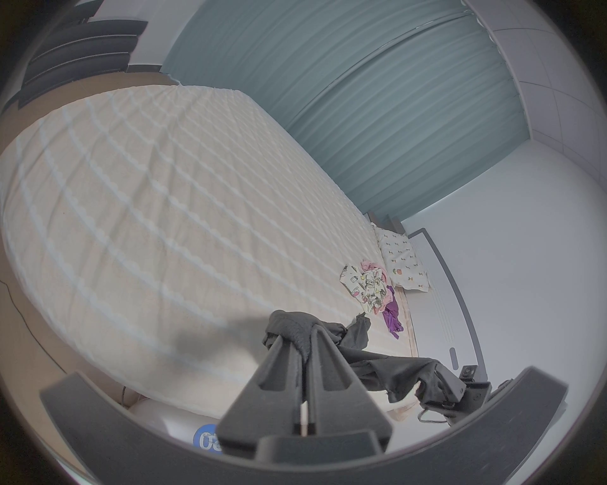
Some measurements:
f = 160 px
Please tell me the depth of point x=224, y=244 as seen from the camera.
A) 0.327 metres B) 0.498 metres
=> A) 0.327 metres
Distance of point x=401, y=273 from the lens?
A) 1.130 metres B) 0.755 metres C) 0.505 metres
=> A) 1.130 metres
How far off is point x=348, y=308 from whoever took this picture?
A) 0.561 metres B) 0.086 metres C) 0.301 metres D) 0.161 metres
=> A) 0.561 metres
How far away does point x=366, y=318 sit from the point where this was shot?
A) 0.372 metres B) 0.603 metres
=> B) 0.603 metres
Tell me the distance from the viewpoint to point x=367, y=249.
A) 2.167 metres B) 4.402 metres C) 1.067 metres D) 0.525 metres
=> C) 1.067 metres
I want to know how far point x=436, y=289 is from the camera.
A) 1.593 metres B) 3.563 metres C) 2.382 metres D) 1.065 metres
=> D) 1.065 metres
